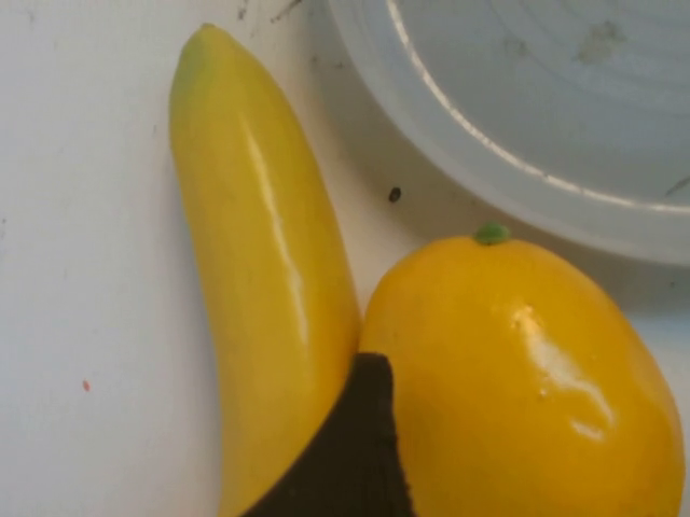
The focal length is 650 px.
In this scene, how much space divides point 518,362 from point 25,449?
177mm

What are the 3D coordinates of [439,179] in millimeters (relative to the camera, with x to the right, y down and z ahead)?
(26, -23, 170)

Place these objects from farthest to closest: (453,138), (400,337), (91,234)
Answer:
(91,234), (453,138), (400,337)

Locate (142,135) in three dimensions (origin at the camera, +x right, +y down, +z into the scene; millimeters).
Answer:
(-61, -41, 201)

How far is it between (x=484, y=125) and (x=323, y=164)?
0.05 meters

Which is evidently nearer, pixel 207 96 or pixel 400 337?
pixel 400 337

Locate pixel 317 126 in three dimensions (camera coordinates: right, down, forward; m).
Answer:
(-0.007, -0.039, 0.182)

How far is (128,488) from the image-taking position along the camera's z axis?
8.14 inches

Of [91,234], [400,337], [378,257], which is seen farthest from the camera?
[91,234]

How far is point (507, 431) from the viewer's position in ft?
0.38

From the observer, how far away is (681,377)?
0.16m

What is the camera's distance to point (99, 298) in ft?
0.68

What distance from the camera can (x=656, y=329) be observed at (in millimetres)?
157

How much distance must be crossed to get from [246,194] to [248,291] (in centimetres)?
2.4

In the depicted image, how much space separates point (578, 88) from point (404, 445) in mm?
93

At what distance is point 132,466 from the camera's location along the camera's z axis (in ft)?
0.68

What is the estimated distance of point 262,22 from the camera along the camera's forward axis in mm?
185

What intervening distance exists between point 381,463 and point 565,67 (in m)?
0.12

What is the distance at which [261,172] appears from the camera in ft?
0.52

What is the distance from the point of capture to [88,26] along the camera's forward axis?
205mm

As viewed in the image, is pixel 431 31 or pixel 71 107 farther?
pixel 71 107

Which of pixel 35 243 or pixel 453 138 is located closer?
pixel 453 138

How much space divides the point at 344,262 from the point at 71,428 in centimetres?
11.3
